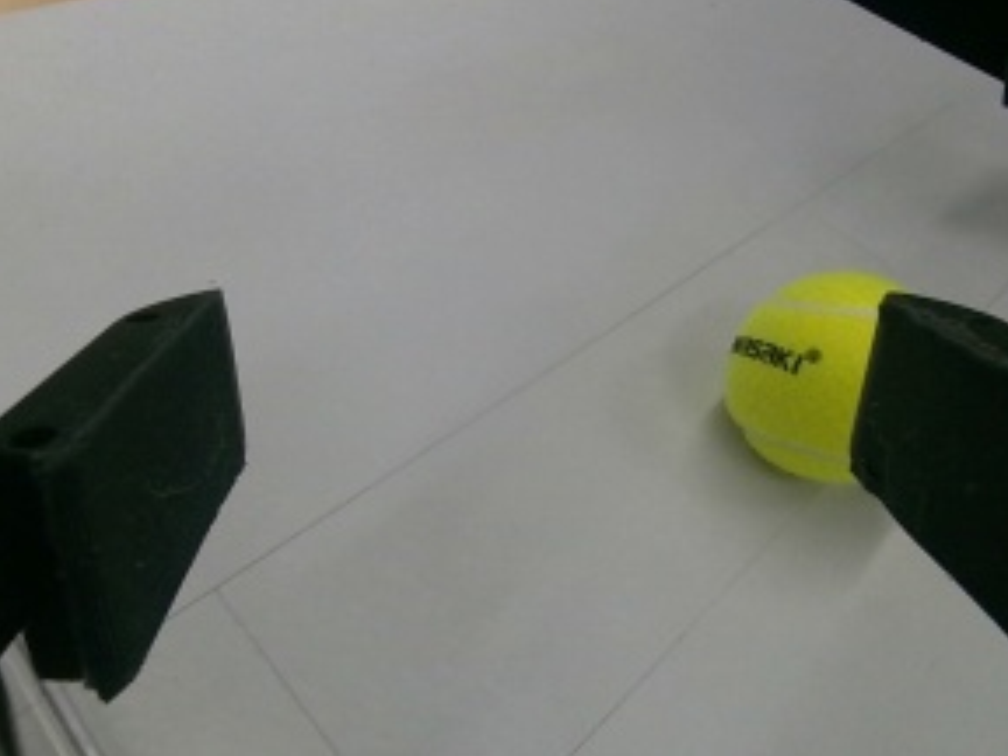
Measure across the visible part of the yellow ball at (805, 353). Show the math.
Physical size ≈ 6.0 cm
Edges: (779, 465), (824, 275)
Size in pixels = √((824 - 779)² + (465 - 275)²) = 195 px
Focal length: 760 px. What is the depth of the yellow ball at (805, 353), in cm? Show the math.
Depth = focal length · physical size / size in pixels = 760 · 6.0 / 195 = 23.4 cm
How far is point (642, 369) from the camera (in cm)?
27.8
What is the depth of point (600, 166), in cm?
35.3
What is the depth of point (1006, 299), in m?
0.350
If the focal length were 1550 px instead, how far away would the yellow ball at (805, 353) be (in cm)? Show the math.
Depth = focal length · physical size / size in pixels = 1550 · 6.0 / 195 = 47.7 cm
